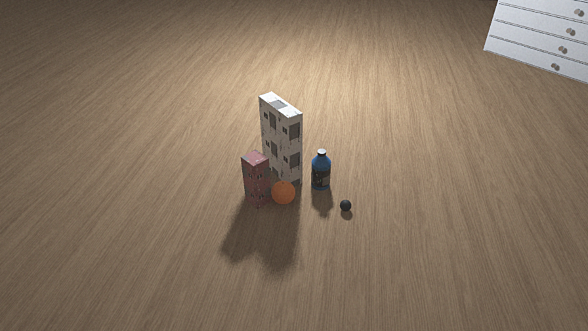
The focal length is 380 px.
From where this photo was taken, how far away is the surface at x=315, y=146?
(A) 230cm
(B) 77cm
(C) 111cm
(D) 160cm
D
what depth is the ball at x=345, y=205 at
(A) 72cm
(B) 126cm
B
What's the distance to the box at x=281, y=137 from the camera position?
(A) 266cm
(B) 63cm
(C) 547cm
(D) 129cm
D
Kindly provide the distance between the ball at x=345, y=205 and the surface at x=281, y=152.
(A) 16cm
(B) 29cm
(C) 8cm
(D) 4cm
B
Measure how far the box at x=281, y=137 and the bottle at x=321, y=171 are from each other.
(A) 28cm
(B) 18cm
B
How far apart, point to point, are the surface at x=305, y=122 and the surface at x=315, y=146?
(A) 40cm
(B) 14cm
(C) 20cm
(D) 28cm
C
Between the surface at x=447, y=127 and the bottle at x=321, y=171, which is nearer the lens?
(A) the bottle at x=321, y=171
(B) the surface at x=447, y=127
A
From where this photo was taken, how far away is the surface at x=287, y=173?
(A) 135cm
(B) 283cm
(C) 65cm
A
